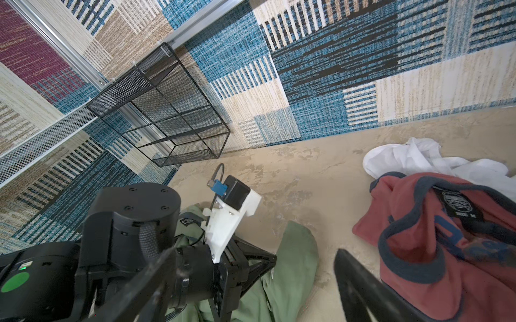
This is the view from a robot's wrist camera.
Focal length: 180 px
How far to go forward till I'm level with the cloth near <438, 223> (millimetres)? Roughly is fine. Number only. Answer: 77
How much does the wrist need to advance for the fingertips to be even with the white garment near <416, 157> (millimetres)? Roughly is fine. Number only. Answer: 226
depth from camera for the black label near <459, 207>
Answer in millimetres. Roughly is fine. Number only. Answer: 196
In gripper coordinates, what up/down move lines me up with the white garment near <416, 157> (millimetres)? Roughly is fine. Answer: down by 56
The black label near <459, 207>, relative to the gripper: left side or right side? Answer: right
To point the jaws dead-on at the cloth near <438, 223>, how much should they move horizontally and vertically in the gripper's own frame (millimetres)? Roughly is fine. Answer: right by 193, down by 53
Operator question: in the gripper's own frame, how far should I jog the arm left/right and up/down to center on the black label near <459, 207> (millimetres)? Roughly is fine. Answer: right by 224, down by 45
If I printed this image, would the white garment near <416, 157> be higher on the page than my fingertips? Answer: yes
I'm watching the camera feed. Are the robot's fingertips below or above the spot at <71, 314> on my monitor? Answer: above
